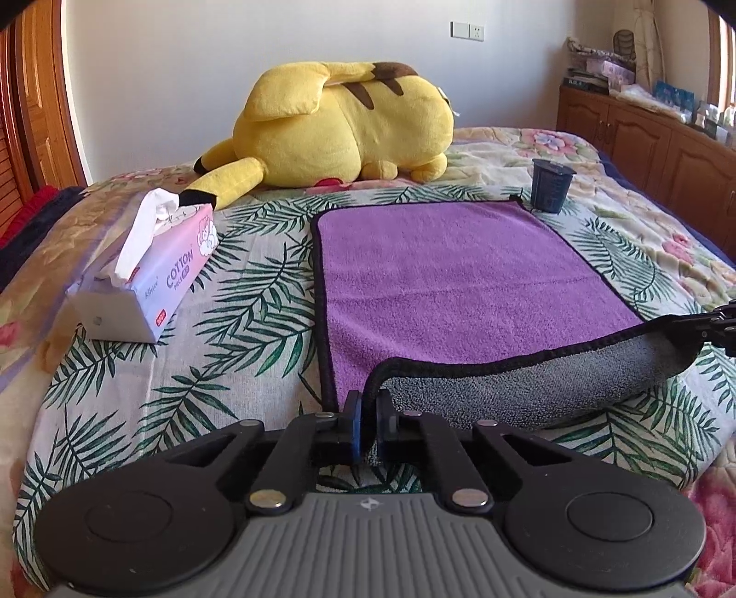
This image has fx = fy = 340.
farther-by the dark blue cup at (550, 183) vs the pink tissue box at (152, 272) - 169 millimetres
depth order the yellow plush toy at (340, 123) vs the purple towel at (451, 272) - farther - The yellow plush toy
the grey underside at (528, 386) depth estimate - 172 millimetres
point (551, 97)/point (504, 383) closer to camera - Point (504, 383)
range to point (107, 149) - 1111 millimetres
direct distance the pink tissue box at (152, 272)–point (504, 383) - 250 millimetres
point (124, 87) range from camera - 948 millimetres
